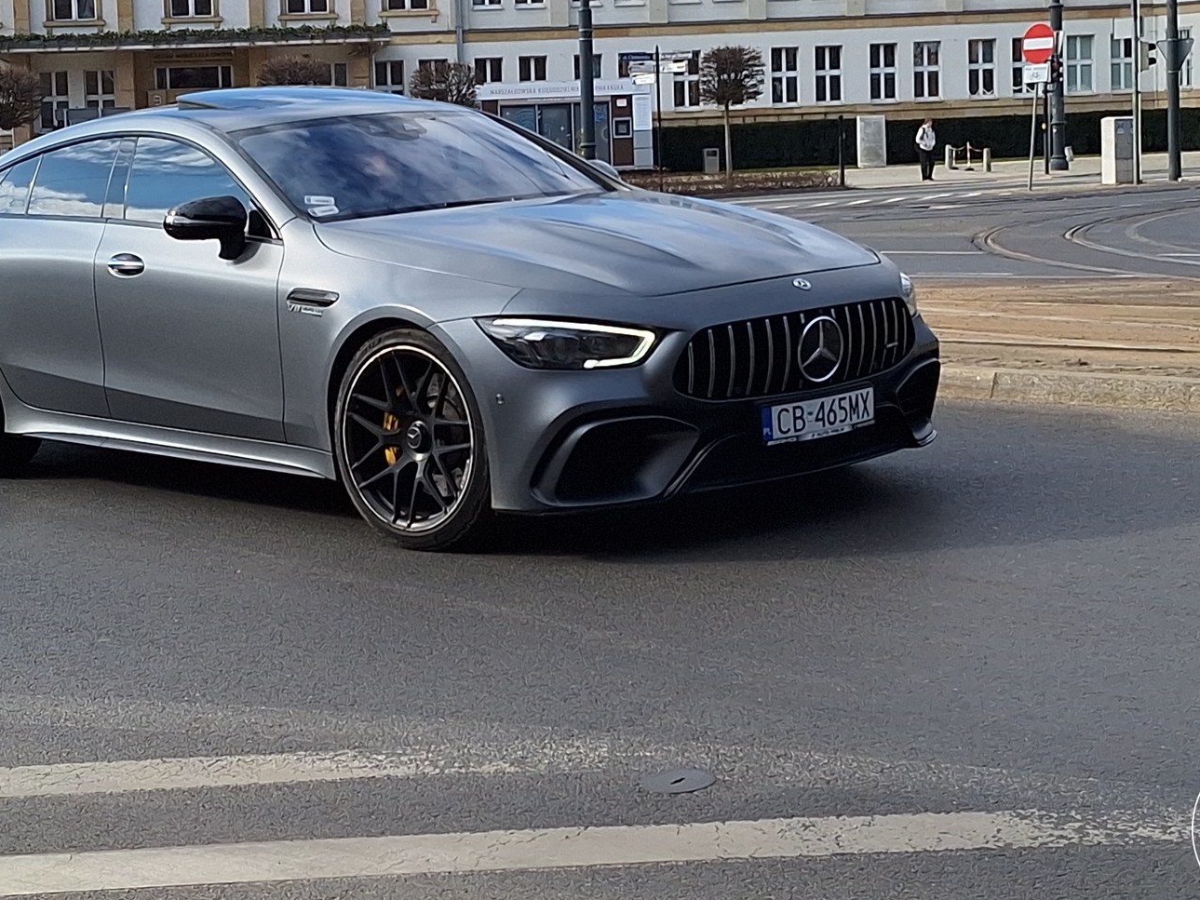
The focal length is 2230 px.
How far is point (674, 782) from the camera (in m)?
4.668
